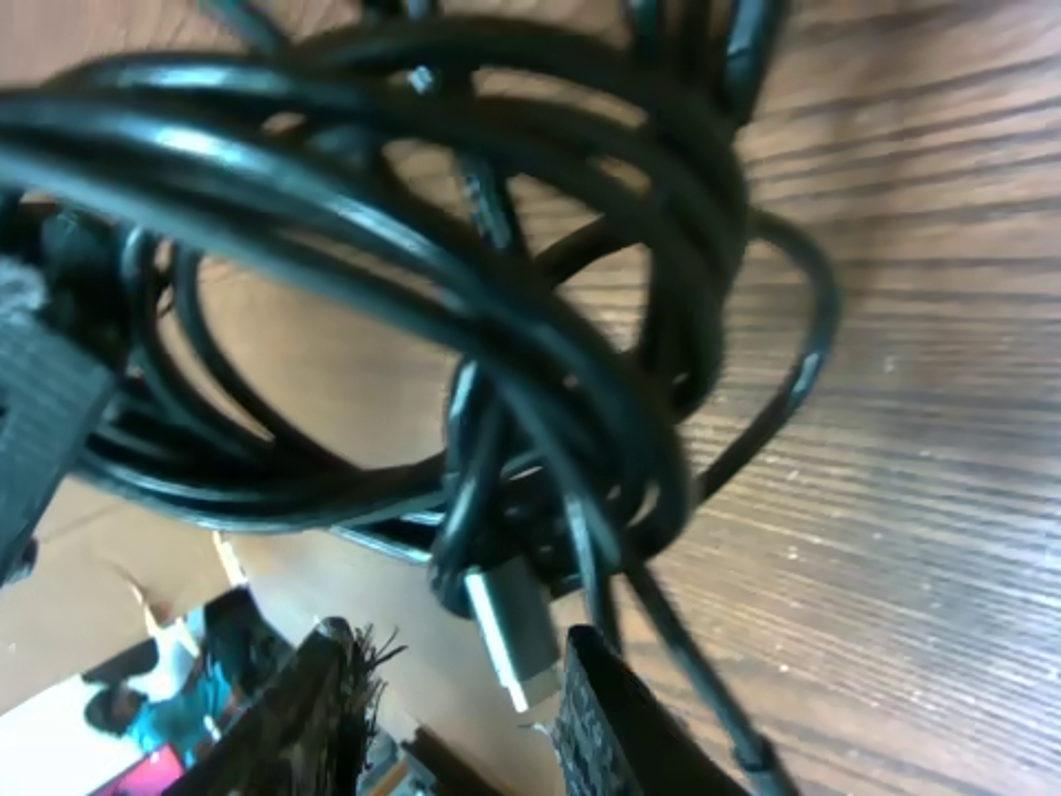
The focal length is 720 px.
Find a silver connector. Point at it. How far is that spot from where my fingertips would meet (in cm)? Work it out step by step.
Where the fingertips would meet: at (472, 658), depth ≈ 9.5 cm
Silver connector: at (507, 593), depth ≈ 10.3 cm
Forward = object depth − fingertip depth = 10.3 − 9.5 = 0.8 cm
Right of the fingertips ≈ 0.5 cm
Down from the fingertips ≈ -0.6 cm
Distance = √(forward² + right² + down²) = √(0.8² + 0.5² + (-0.6)²) = 1.1 cm
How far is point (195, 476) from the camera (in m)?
0.11
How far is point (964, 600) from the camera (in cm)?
15.0
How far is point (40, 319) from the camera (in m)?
0.08
